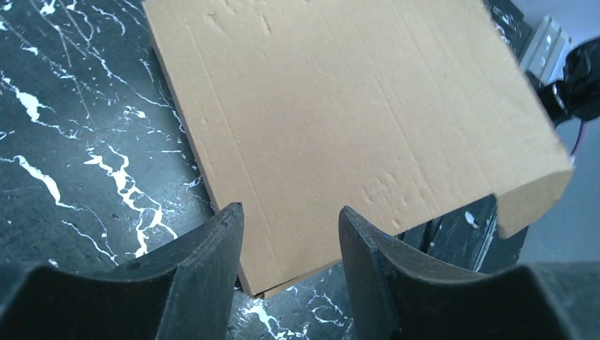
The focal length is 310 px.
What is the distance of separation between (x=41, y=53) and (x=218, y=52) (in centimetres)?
16.8

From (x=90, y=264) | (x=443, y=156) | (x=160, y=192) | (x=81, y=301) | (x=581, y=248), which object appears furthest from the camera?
(x=581, y=248)

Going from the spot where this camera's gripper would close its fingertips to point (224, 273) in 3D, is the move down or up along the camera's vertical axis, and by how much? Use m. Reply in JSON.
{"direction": "down", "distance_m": 0.019}

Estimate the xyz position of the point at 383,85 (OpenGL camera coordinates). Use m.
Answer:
(0.066, 0.065, -0.227)

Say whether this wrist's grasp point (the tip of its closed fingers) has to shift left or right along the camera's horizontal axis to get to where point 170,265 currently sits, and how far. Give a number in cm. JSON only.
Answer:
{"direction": "left", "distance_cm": 2.8}

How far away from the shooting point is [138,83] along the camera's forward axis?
29.1cm

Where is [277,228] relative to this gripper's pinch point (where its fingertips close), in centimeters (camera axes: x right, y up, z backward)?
(-1.0, -2.2, -7.0)

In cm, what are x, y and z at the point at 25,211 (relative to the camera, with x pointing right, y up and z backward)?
(-20.7, -2.9, -23.2)

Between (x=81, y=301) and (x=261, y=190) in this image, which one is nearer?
(x=81, y=301)

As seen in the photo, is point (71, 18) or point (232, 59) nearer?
point (232, 59)

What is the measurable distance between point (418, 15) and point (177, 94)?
0.198 metres

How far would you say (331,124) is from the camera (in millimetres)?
227

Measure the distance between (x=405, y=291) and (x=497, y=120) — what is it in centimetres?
20.8

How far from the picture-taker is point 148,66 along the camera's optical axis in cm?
29.9

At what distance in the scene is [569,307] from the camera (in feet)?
0.101

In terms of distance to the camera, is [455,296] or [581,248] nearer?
[455,296]

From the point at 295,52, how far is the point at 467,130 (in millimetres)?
140

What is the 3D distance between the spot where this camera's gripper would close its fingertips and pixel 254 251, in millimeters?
84

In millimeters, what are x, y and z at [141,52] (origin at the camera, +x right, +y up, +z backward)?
(-152, 119, -301)

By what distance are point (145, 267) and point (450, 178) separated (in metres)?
0.204

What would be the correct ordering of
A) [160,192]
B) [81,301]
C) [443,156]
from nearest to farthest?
[81,301] < [443,156] < [160,192]

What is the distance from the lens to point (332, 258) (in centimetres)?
21.4

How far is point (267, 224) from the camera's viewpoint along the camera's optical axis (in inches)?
8.69

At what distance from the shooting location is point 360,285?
0.102m

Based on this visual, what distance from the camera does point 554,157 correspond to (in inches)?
8.30

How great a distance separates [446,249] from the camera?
1.194 ft

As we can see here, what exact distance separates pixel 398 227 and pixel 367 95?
99 mm
